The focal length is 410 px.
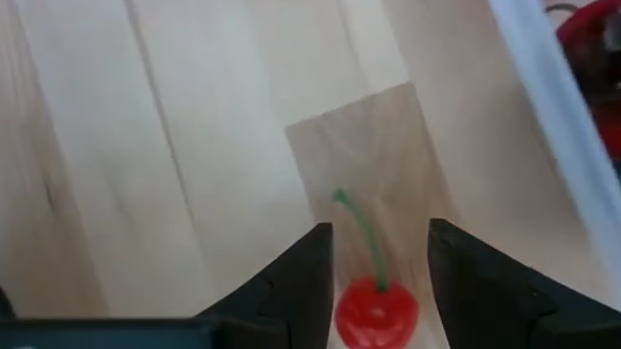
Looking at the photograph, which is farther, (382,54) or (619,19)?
(382,54)

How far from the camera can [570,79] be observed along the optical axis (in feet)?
0.253

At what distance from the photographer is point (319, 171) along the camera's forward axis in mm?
141

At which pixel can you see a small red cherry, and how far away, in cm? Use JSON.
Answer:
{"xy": [374, 315], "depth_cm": 11.7}

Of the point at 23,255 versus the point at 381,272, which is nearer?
the point at 381,272

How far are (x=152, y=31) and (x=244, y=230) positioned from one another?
0.082m

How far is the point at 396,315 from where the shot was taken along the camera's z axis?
0.383ft

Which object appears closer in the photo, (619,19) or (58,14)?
(619,19)

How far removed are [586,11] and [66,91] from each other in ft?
0.574

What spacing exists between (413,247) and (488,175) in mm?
34

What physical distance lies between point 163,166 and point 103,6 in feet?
0.220

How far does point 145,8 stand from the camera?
0.156 meters

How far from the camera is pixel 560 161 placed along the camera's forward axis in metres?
0.080

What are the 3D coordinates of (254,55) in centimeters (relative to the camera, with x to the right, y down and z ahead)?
(-2.0, -4.3, 14.6)

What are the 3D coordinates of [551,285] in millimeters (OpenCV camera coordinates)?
(41, 19, 66)

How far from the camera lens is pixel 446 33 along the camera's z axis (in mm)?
131

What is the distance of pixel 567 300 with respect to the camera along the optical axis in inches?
2.38

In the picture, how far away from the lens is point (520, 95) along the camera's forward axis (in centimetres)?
12.6
